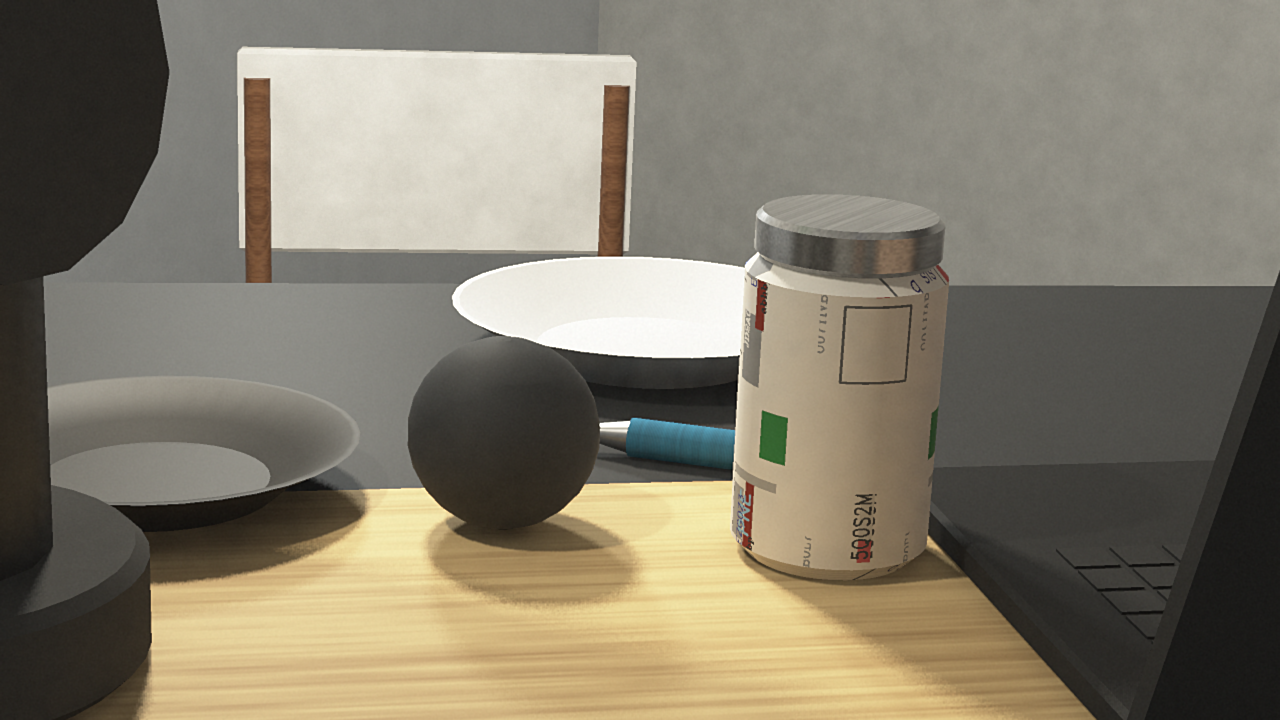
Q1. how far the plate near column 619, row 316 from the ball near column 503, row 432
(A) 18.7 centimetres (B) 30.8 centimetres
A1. B

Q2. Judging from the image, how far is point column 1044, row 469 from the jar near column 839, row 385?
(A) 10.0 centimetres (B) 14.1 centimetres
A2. B

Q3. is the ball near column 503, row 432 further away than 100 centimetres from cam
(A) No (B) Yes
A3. A

